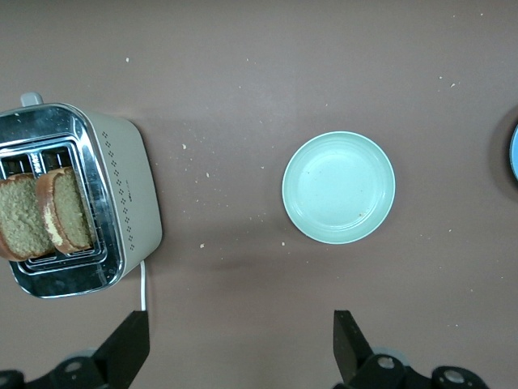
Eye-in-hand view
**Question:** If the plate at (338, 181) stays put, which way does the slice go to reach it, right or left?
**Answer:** right

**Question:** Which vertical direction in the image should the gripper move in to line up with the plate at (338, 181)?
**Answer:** up

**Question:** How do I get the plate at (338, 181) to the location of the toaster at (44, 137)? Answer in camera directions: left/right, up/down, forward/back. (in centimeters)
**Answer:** 40.2 centimetres left, 4.5 centimetres up, 18.0 centimetres back

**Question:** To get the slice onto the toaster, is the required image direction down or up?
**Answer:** up

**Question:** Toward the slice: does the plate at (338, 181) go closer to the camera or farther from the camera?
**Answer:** closer

